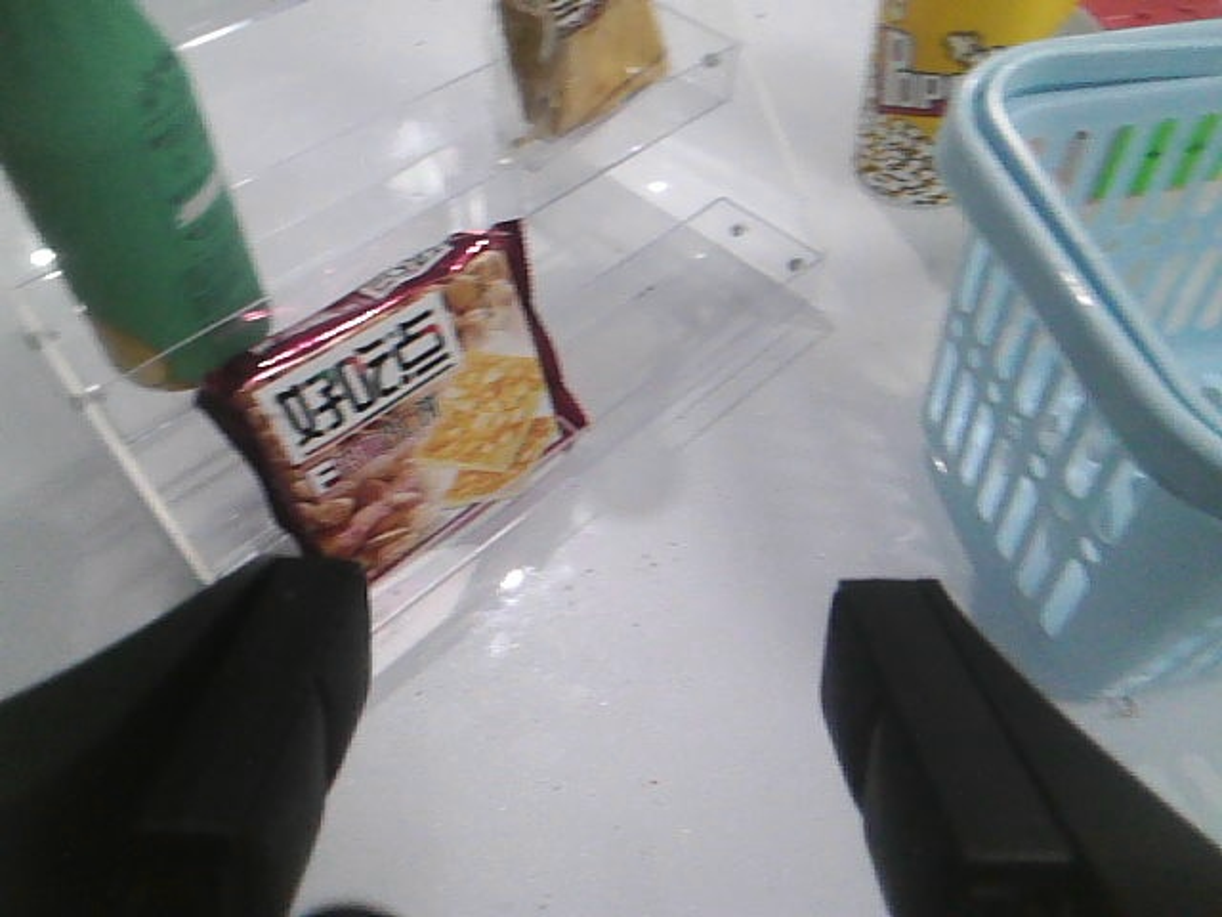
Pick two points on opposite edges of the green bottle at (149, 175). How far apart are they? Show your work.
Actual size ≈ 6.3 cm
Endpoints: (30, 217), (215, 153)
Size in pixels = √((215 - 30)² + (217 - 153)²) = 196 px
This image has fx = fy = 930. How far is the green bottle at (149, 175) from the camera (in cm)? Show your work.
Depth = focal length · actual size / size in pixels = 930 · 6.3 / 196 = 29.9 cm
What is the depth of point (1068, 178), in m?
0.399
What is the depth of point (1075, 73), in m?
0.368
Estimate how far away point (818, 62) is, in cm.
71.3
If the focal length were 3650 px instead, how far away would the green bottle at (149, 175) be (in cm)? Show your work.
Depth = focal length · actual size / size in pixels = 3650 · 6.3 / 196 = 117.3 cm
